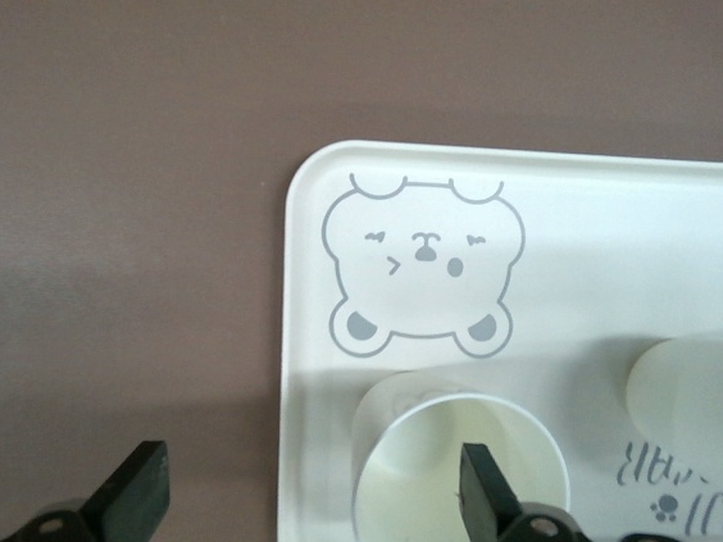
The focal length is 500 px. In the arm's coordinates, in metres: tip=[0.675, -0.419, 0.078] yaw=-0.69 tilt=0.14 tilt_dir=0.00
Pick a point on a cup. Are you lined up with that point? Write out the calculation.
Cup: pixel (394, 529)
Where the gripper would land: (306, 410)
Offset right in the image ~ 0.034 m
Offset up in the image ~ -0.042 m
Image right, in the arm's axes = (cos(yaw), sin(yaw)) = (cos(-0.69), sin(-0.69)) = (0.771, -0.637)
Image up, in the arm's axes = (-sin(yaw), cos(yaw)) = (0.637, 0.771)
Move = offset right * image right + offset up * image up = 0.034 * (0.771, -0.637) + (-0.042) * (0.637, 0.771) = (-0.001, -0.054) m
New position = tip + move = (0.675, -0.419) + (-0.001, -0.054) = (0.674, -0.473) m
Distance to move = sqrt((-0.001)**2 + (-0.054)**2) = 0.054 m
Lined up (within 0.02 m)? 0.054 >= 0.02, so no
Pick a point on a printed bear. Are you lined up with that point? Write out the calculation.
Printed bear: pixel (424, 254)
Where the gripper would land: (306, 410)
Offset right in the image ~ 0.060 m
Offset up in the image ~ 0.075 m
Image right, in the arm's axes = (cos(yaw), sin(yaw)) = (cos(-0.69), sin(-0.69)) = (0.771, -0.637)
Image up, in the arm's axes = (-sin(yaw), cos(yaw)) = (0.637, 0.771)
Move = offset right * image right + offset up * image up = 0.060 * (0.771, -0.637) + 0.075 * (0.637, 0.771) = (0.094, 0.020) m
New position = tip + move = (0.675, -0.419) + (0.094, 0.020) = (0.769, -0.399) m
Distance to move = sqrt(0.094**2 + 0.020**2) = 0.096 m
Lined up (within 0.02 m)? 0.096 >= 0.02, so no
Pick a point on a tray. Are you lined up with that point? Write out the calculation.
Tray: pixel (515, 273)
Where the gripper would land: (306, 410)
Offset right in the image ~ 0.108 m
Offset up in the image ~ 0.066 m
Image right, in the arm's axes = (cos(yaw), sin(yaw)) = (cos(-0.69), sin(-0.69)) = (0.771, -0.637)
Image up, in the arm's axes = (-sin(yaw), cos(yaw)) = (0.637, 0.771)
Move = offset right * image right + offset up * image up = 0.108 * (0.771, -0.637) + 0.066 * (0.637, 0.771) = (0.125, -0.018) m
New position = tip + move = (0.675, -0.419) + (0.125, -0.018) = (0.800, -0.437) m
Distance to move = sqrt(0.125**2 + (-0.018)**2) = 0.126 m
Lined up (within 0.02 m)? 0.126 >= 0.02, so no
